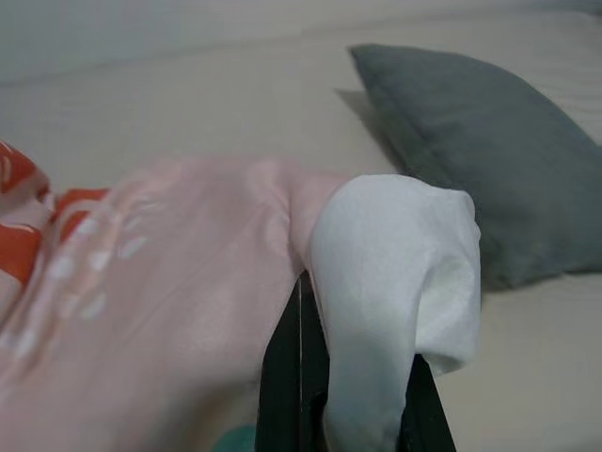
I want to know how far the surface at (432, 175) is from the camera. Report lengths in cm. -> about 43.4 centimeters
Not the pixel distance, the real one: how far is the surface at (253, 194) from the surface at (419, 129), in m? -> about 0.343 meters
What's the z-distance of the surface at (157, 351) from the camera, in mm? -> about 108 millimeters
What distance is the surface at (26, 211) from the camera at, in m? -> about 0.209 meters
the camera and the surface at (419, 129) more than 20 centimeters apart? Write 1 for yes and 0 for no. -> 1
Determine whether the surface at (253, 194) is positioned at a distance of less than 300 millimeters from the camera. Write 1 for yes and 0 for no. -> 1
